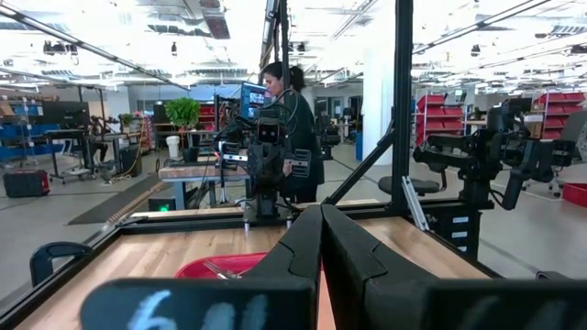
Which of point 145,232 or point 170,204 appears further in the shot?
point 170,204

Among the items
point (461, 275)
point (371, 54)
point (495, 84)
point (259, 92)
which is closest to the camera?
point (461, 275)

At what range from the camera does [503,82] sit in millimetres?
5363

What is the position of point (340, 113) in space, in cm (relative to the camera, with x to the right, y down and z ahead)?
(84.0, -101.7, 553.9)

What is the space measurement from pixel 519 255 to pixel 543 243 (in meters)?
0.431

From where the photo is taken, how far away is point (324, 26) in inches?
196.66

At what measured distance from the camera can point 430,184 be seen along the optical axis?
2289 mm

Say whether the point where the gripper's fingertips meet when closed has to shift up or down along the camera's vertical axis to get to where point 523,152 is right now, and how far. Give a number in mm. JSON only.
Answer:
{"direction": "up", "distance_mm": 54}

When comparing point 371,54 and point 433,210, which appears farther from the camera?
point 371,54

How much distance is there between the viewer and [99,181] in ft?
16.937

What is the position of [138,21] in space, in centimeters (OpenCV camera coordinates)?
(-244.7, -228.6, 459.4)

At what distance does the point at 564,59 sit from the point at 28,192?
8974 mm

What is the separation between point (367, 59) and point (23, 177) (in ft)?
18.259

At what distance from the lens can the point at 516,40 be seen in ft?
16.637

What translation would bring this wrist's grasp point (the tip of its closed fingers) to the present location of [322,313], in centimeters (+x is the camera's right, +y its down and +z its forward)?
(2.8, 18.9, 31.0)

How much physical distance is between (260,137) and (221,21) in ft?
14.689

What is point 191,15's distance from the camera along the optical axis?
4.442m

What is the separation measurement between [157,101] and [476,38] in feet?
18.951

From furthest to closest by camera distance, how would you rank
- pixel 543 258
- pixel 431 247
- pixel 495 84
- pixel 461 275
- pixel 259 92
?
pixel 495 84
pixel 259 92
pixel 543 258
pixel 431 247
pixel 461 275

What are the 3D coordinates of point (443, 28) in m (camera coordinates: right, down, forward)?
(2.508, -2.357, 4.992)

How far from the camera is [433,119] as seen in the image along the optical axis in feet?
18.359

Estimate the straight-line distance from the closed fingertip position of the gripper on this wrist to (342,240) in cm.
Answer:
3.3

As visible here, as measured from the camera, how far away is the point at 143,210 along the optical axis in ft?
11.915

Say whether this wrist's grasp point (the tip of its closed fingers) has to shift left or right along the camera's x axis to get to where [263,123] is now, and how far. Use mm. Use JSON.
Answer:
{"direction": "left", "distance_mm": 79}

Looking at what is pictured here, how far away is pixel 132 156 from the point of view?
556.4 cm

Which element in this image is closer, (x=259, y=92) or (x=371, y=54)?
(x=259, y=92)

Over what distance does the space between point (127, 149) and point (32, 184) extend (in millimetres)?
1512
